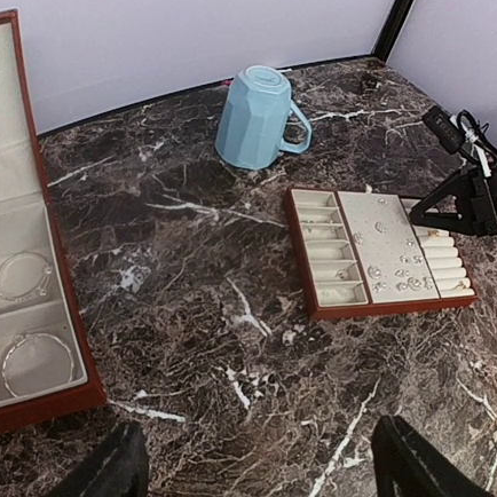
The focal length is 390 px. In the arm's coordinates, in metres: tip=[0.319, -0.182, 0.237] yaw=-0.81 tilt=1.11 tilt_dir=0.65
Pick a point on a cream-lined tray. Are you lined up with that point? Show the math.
Cream-lined tray: pixel (368, 262)
Where the gripper would land if lowered straight down: (198, 481)
Offset right in the picture: about 0.163 m
Offset up in the picture: about 0.212 m
Picture right, in the arm's axes = (cos(yaw), sin(yaw)) = (cos(-0.81), sin(-0.81)) = (0.689, -0.724)
Picture up, in the arm's axes = (-sin(yaw), cos(yaw)) = (0.724, 0.689)
Move = offset right * picture right + offset up * picture up = 0.163 * (0.689, -0.724) + 0.212 * (0.724, 0.689) = (0.266, 0.028) m
Goal = tip + move = (0.319, -0.182) + (0.266, 0.028) = (0.585, -0.154) m
Length of the move = sqrt(0.266^2 + 0.028^2) = 0.267 m
Lined up (within 0.02 m)? 0.267 >= 0.02, so no
